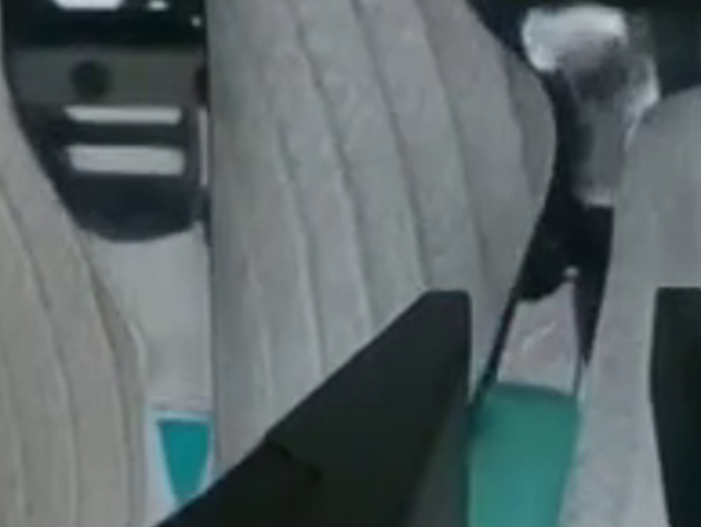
Input: Length of the straight line joining the spot at pixel column 12, row 496 and the spot at pixel column 681, row 470 in cm? A rough figure will do.
Output: About 7 cm
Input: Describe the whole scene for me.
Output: Large pale grey shapes fill most of the blurry view, and the left and middle ones have long lines running down them. Dark areas show in the gaps near the top, with pale bars on the left and a shiny, cloudy-looking patch on the right. Two teal patches sit lower down, and dark gripper parts reach in from the bottom and right edge.
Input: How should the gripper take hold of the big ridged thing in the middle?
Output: Close gently on its edge without dragging on the ridges, since its material is unclear from this blurry view.
Input: Is the spot at pixel column 343, row 525 in front of the spot at pixel column 12, row 496, as seen from the camera?
Output: Yes
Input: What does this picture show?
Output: It is a blurry close-up of large grey shapes, some of them ridged, with dark and teal areas between them and dark gripper parts in front.
